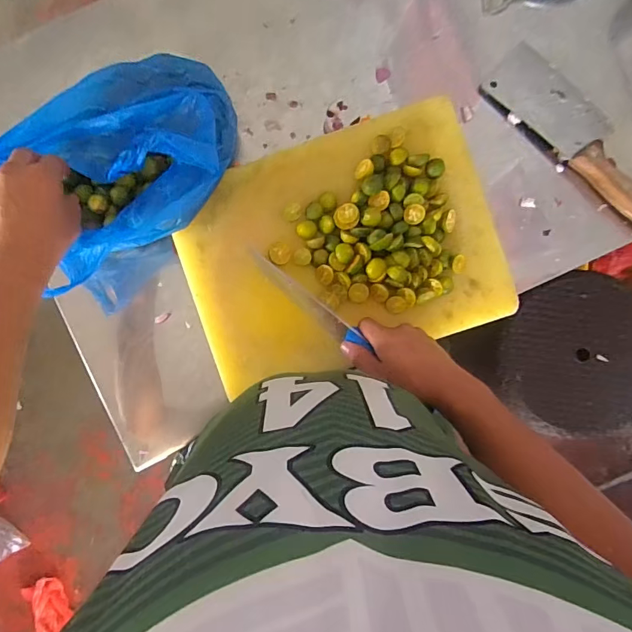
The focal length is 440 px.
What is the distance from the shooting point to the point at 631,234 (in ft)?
2.15

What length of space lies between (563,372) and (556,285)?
15.9cm

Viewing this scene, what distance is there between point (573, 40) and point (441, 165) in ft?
0.87

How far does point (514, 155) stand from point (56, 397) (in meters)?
1.41

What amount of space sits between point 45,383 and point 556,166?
1443mm

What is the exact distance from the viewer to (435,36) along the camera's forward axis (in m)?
0.64

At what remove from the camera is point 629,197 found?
2.062ft

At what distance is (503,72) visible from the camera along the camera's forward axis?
648 millimetres

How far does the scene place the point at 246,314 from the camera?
22.49 inches

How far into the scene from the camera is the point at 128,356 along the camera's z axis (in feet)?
2.61

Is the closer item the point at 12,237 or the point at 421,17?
the point at 12,237

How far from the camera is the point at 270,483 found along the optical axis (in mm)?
239

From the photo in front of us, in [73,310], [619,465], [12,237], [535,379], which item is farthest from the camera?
[619,465]

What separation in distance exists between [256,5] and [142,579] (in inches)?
27.01

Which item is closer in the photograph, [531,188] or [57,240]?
[57,240]

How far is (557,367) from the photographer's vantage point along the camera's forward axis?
33.36 inches

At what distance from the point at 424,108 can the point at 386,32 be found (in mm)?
130

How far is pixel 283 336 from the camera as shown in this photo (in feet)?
1.88

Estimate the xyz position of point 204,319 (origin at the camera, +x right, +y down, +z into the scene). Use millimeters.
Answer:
(-150, 7, 564)

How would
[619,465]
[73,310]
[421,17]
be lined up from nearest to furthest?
[421,17] < [73,310] < [619,465]

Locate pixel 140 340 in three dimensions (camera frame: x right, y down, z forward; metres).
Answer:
(-0.338, 0.049, 0.799)

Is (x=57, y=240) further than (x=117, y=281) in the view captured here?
No

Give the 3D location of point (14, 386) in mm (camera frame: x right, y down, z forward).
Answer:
(-268, 63, 356)
